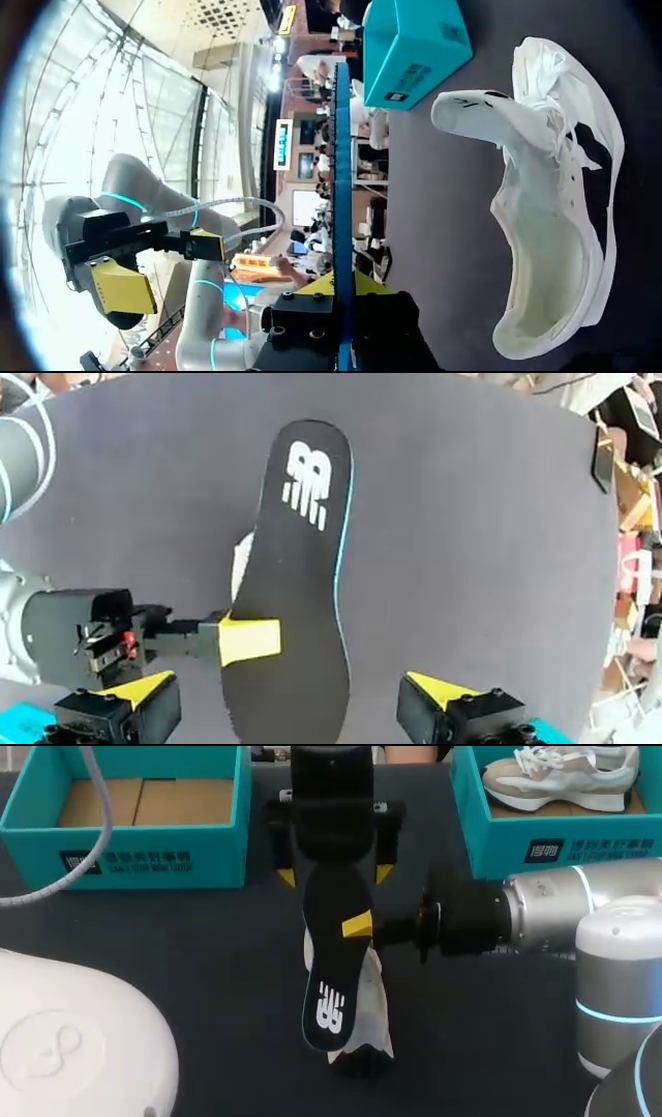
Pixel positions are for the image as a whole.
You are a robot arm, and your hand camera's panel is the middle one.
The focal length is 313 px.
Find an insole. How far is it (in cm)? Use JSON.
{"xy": [289, 599], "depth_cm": 19.6}
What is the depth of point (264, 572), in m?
0.20
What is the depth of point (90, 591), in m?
0.18
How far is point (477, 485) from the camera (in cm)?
41.7
